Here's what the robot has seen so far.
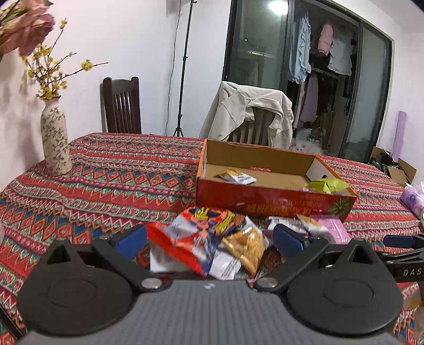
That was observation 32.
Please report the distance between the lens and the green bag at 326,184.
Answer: About 33.9 cm.
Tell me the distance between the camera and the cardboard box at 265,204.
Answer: About 33.4 cm.
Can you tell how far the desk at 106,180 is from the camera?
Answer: About 40.5 cm.
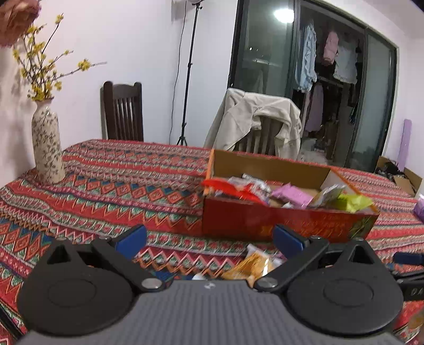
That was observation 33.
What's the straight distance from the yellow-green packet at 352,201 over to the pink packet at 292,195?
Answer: About 14.3 cm.
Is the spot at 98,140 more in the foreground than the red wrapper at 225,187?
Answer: No.
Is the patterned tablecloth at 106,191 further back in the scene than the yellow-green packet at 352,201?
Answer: Yes.
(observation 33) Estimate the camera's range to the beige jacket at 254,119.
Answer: About 117.5 cm.
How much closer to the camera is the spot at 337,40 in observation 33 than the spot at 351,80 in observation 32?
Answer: 56.0 cm.
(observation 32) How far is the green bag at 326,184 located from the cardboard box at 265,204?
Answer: About 13.4 cm.
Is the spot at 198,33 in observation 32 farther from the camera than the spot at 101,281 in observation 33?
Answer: Yes.
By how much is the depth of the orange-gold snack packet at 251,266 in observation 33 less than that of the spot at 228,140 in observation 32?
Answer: 108.7 cm.
